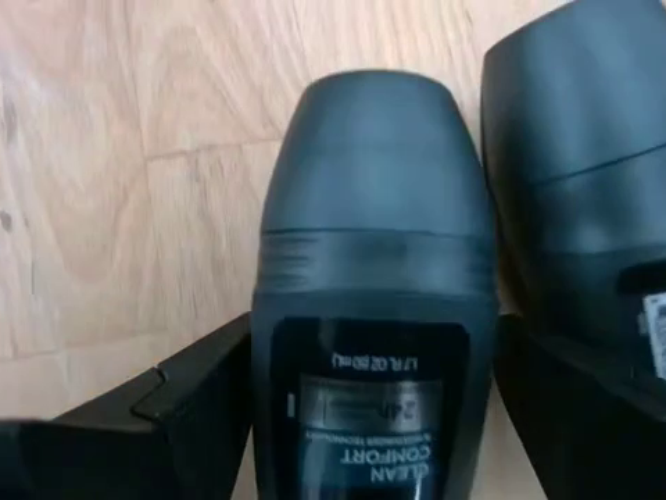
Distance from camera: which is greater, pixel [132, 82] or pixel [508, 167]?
Pixel [132, 82].
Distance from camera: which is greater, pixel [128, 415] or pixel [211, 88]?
Pixel [211, 88].
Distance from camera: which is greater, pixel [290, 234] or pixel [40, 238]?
Pixel [40, 238].
